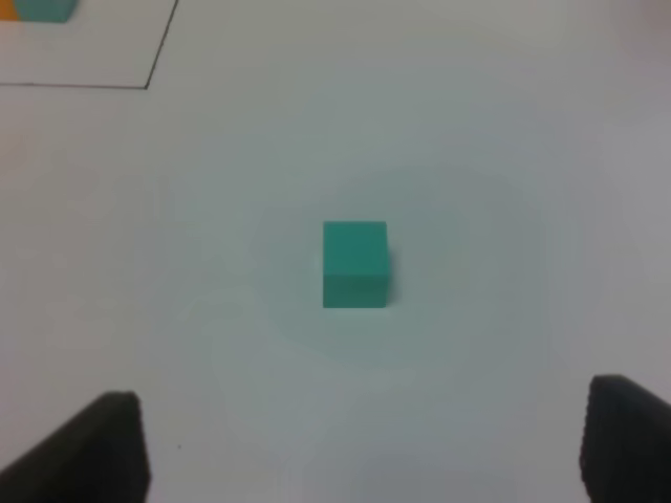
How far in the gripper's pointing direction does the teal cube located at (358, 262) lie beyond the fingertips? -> 10.0 in
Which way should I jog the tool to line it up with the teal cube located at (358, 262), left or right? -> right
